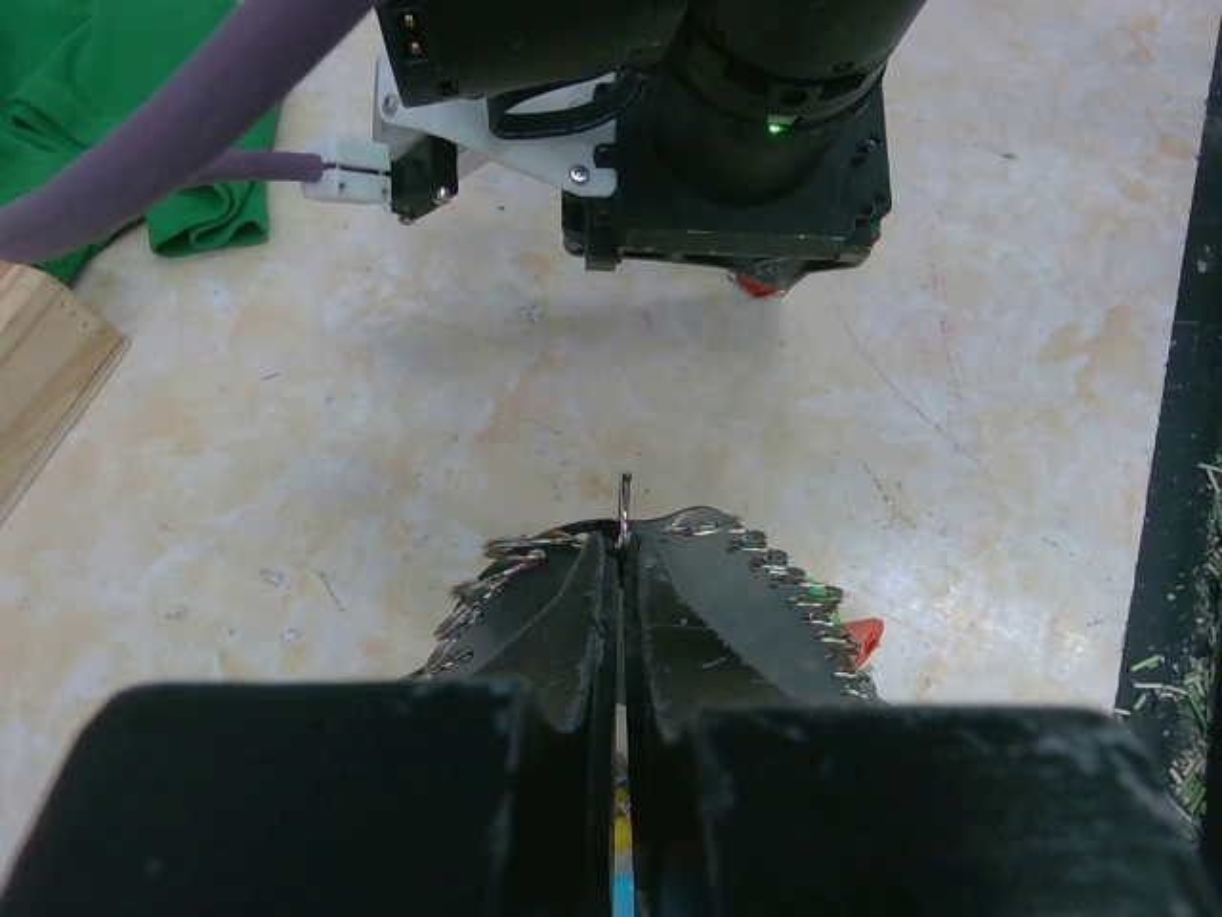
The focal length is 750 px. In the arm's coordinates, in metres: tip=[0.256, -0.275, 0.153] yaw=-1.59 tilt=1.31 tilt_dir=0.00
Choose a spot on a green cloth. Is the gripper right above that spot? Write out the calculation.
Green cloth: at (83, 62)
Going straight down, the gripper lands at: (660, 670)
Error right in the image: about -0.274 m
Error up in the image: about 0.282 m
Image right, in the arm's axes = (cos(yaw), sin(yaw)) = (cos(-1.59), sin(-1.59)) = (-0.019, -1.000)
Image up, in the arm's axes = (-sin(yaw), cos(yaw)) = (1.000, -0.019)
Move = error right * image right + error up * image up = -0.274 * (-0.019, -1.000) + 0.282 * (1.000, -0.019) = (0.287, 0.269) m
Goal = tip + move = (0.256, -0.275) + (0.287, 0.269) = (0.543, -0.006) m
Length of the move = sqrt(0.287^2 + 0.269^2) = 0.393 m
Lined up (within 0.02 m)? 0.393 >= 0.02, so no
